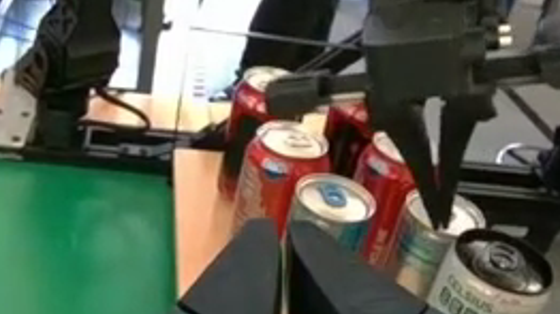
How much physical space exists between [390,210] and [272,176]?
9.8cm

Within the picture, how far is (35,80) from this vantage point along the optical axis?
694 mm

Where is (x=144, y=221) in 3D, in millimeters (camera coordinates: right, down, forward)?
(-137, 64, 686)

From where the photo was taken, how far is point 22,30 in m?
2.69

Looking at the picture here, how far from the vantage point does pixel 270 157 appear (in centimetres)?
51.5

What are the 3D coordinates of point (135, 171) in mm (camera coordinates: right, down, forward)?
(-160, 16, 752)

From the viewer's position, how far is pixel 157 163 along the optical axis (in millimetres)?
750

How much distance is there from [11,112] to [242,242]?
0.69 metres

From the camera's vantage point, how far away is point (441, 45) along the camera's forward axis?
35.1cm

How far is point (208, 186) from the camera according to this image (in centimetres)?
68.1

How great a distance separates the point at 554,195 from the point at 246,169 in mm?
478

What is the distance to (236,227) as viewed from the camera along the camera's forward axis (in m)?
0.56

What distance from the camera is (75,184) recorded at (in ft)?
2.33

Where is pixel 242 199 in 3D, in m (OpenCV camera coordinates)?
(-0.031, 0.033, 0.541)

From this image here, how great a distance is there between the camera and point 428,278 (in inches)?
18.27

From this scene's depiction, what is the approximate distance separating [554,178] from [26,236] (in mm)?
606
